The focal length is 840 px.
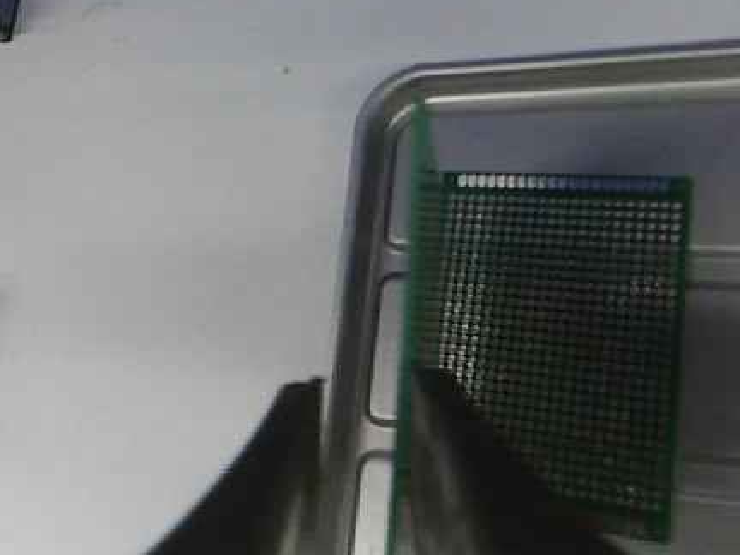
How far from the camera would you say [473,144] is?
221 mm

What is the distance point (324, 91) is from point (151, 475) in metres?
0.118

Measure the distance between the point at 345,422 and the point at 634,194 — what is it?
0.296ft

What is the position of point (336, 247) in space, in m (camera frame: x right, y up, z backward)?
(-0.009, 0.008, -0.231)

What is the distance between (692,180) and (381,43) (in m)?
0.095

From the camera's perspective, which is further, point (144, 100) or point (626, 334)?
point (144, 100)

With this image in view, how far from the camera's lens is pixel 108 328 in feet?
0.827

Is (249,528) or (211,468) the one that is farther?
(211,468)

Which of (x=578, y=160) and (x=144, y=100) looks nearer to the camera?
(x=578, y=160)

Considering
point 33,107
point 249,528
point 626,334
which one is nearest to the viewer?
point 249,528

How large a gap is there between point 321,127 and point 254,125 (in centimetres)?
2.2

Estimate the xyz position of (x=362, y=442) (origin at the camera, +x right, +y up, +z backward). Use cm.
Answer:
(-0.2, -4.1, -21.4)

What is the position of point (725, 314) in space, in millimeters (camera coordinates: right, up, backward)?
(79, -8, -191)

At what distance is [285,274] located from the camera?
0.235 metres

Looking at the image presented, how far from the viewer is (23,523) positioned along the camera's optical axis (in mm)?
247

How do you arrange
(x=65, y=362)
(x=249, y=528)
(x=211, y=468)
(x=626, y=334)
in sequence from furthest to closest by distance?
(x=65, y=362), (x=211, y=468), (x=626, y=334), (x=249, y=528)

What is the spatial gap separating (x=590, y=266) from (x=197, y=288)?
0.110 meters

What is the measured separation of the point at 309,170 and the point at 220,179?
2.9 cm

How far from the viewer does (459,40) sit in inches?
9.13

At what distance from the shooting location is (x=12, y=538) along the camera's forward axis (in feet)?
0.811

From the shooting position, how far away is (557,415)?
0.655 feet

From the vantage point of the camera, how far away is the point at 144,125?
10.44 inches

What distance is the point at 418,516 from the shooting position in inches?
4.29
